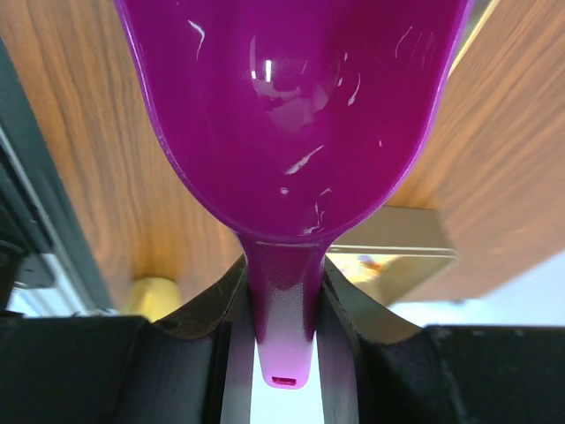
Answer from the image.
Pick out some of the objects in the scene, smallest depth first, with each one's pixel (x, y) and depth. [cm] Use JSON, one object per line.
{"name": "black metal frame", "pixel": [37, 215], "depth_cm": 32.1}
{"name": "beige box", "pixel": [395, 251], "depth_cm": 35.6}
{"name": "yellow object", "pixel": [154, 299], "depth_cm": 42.7}
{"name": "yellow object", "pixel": [356, 268], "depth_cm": 48.9}

